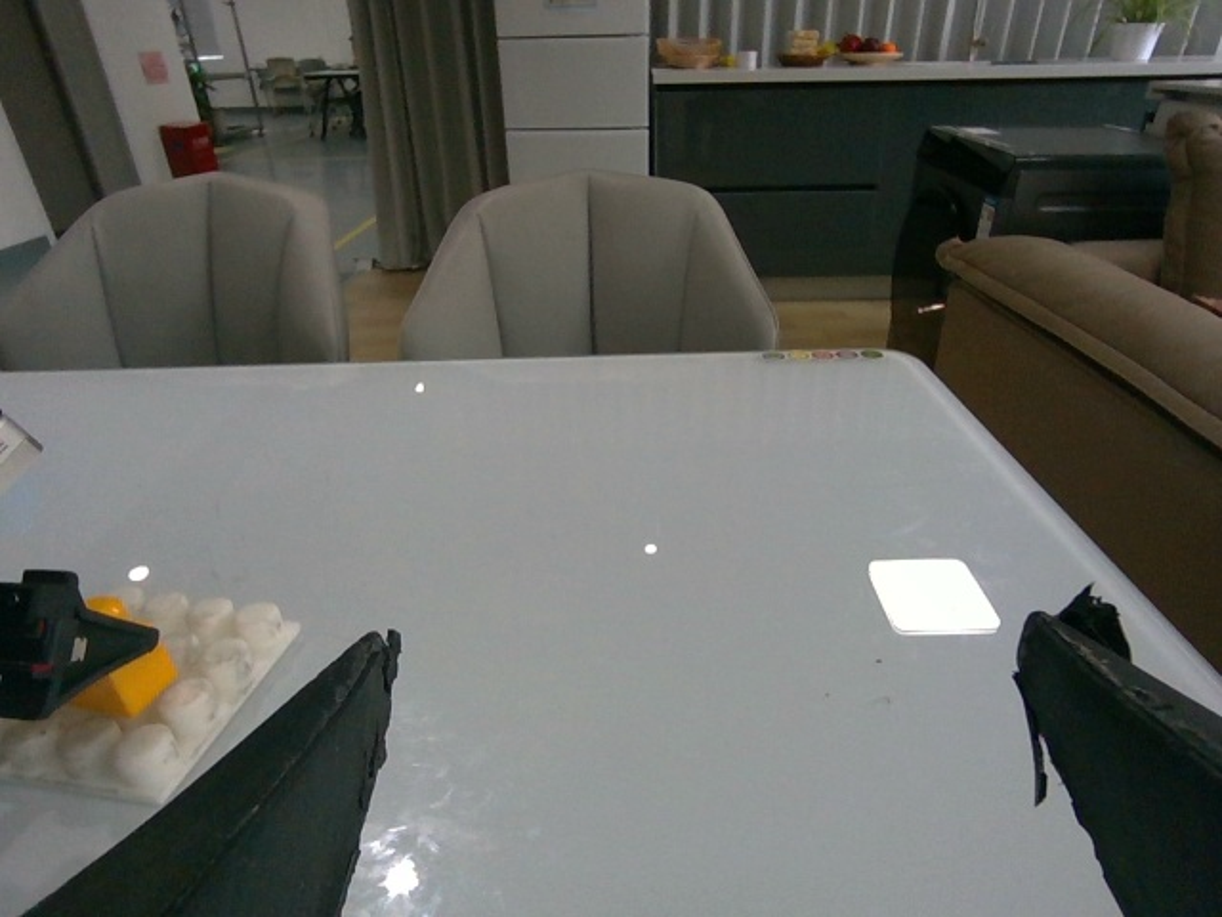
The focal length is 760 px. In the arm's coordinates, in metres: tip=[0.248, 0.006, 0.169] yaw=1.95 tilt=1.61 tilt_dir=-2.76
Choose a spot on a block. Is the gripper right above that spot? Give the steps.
Block: at (126, 681)
Where the gripper would land: below the picture
Error right in the picture ≈ -0.258 m
Error up in the picture ≈ 0.206 m
Picture right, in the arm's axes = (cos(yaw), sin(yaw)) = (cos(1.95), sin(1.95)) = (-0.370, 0.929)
Picture up, in the arm's axes = (-sin(yaw), cos(yaw)) = (-0.929, -0.370)
Move = error right × picture right + error up × picture up = -0.258 × (-0.370, 0.929) + 0.206 × (-0.929, -0.370) = (-0.096, -0.316) m
New position = tip + move = (0.248, 0.006) + (-0.096, -0.316) = (0.152, -0.310) m
Length of the move = √((-0.096)² + (-0.316)²) = 0.330 m
Lined up (within 0.02 m)? 0.330 ≥ 0.02, so no
